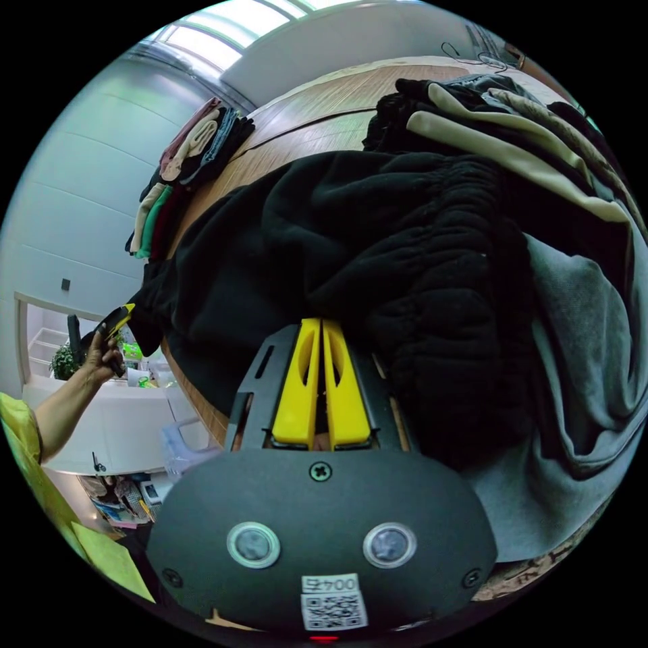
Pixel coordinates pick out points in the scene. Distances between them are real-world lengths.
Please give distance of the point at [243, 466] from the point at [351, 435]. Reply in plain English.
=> approx 0.037 m
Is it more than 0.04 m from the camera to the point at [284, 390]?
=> Yes.
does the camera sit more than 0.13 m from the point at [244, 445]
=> No.
